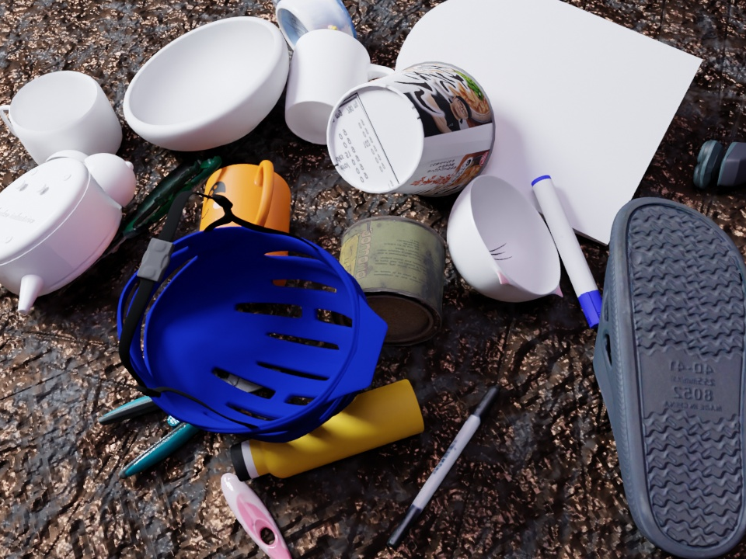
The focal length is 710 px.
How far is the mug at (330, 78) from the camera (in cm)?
72.7
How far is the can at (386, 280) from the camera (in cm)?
59.0
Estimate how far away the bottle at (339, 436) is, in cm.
54.6
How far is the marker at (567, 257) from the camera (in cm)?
62.1
